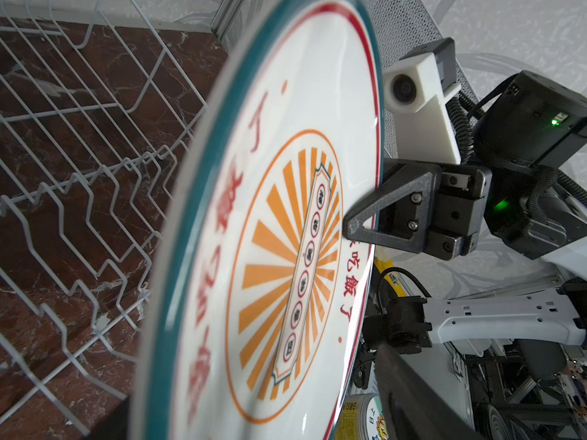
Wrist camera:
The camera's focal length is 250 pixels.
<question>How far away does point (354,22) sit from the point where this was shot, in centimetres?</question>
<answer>approx. 8.0 centimetres</answer>
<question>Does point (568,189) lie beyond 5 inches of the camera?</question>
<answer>yes</answer>
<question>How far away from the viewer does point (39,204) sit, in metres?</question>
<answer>approx. 0.258 metres</answer>
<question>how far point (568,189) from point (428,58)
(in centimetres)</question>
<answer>approx. 25.8 centimetres</answer>
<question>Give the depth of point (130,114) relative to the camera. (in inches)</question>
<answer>approx. 14.9 inches</answer>
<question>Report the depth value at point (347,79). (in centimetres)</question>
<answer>approx. 10.0 centimetres</answer>
